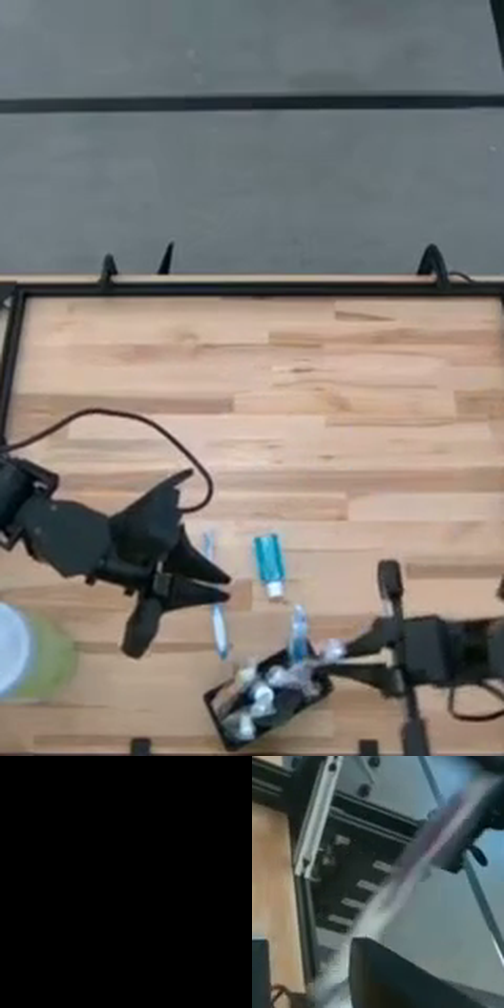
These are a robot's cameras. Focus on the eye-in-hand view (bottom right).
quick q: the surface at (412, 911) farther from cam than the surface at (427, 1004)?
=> Yes
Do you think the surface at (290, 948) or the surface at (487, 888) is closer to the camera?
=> For the surface at (290, 948) versus the surface at (487, 888), closer to the camera is the surface at (290, 948).
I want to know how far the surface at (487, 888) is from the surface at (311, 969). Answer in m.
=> Straight-line distance, the surface at (487, 888) to the surface at (311, 969): 2.27 m.
